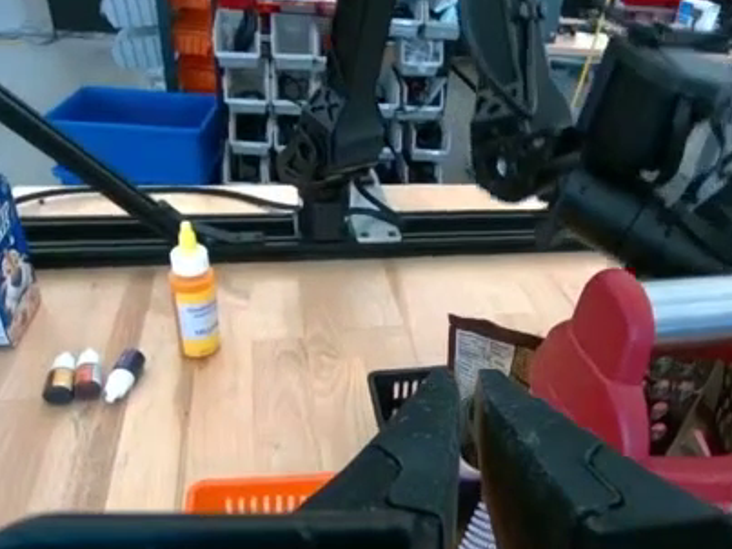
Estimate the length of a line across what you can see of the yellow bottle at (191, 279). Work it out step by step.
Actual size ≈ 11.3 cm
Edges: (182, 222), (205, 355)
Size in pixels = sqrt((205 - 182)^2 + (355 - 222)^2) = 135 px
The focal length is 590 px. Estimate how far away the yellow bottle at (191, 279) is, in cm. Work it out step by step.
Depth = focal length * actual size / size in pixels = 590 * 11.3 / 135 = 49.4 cm
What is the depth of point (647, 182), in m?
0.36
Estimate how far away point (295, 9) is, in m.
2.08
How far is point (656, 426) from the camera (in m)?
0.31
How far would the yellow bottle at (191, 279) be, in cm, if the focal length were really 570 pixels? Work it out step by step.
Depth = focal length * actual size / size in pixels = 570 * 11.3 / 135 = 47.7 cm
